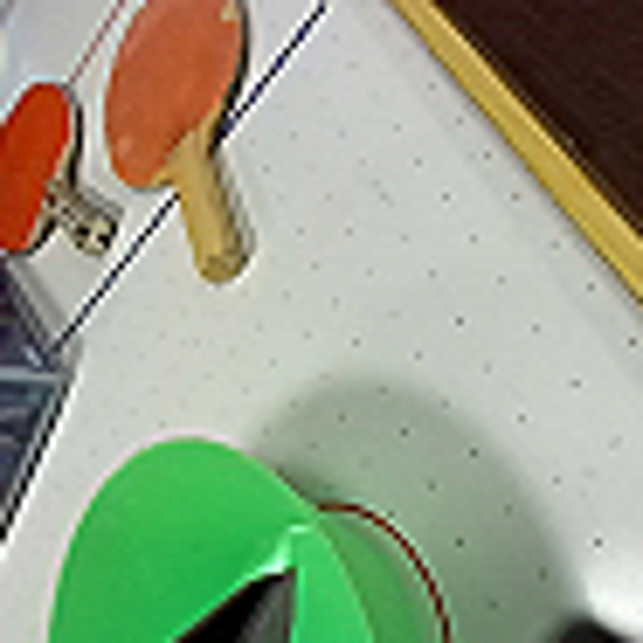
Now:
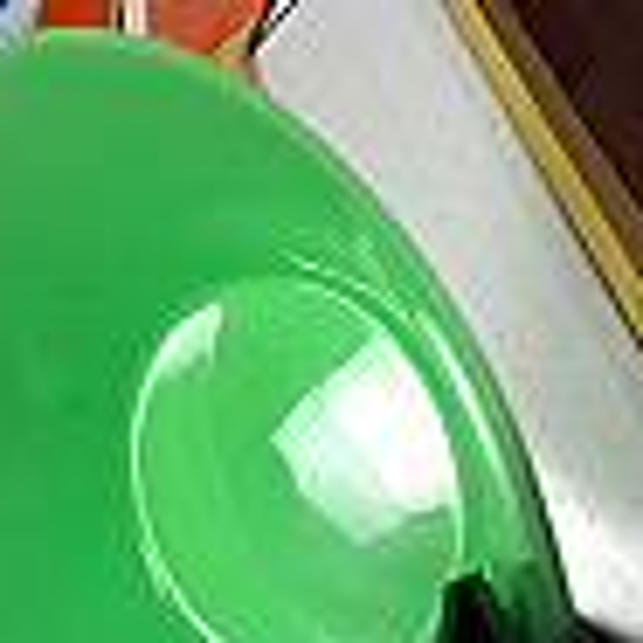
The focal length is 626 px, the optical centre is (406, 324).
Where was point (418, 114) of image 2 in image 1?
[416, 195]
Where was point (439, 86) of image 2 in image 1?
[439, 159]
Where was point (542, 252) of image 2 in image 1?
[606, 360]
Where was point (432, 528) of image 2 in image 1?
out of view
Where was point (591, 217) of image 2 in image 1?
out of view
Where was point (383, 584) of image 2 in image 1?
out of view
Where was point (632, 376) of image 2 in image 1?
out of view
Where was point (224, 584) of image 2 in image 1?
out of view
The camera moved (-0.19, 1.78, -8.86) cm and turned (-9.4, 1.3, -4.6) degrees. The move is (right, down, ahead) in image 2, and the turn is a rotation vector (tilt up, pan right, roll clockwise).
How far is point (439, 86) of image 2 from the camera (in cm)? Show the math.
In image 1: (439, 159)
Lens distortion: small
Without the rotation = (439, 159) rotated by (9.4, -1.3, 4.6) degrees = (444, 46)
Disparity in y = 46 - 86 = -40 px
Pixels from centre = 46 - 324 = -278 px
Depth = (focal length · move down - pixels from centre · move ahead) / disparity = (626 · 1.78 - (-278) · (-8.86)) / (-40) = (1114.28 - 2463.08) / (-40) = -1348.8 / (-40) = 33.7 cm
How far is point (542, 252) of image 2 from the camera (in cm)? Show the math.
In image 1: (606, 360)
Lens distortion: small
Without the rotation = (606, 360) rotated by (9.4, -1.3, 4.6) degrees = (591, 273)
Disparity in x = 591 - 542 = 49 px
Pixels from centre = 591 - 406 = 185 px
Depth = (focal length · move right - pixels from centre · move ahead) / disparity = (626 · (-0.19) - 185 · (-8.86)) / 49 = (-118.94 - (-1639.1)) / 49 = 1520.16 / 49 = 31.0 cm
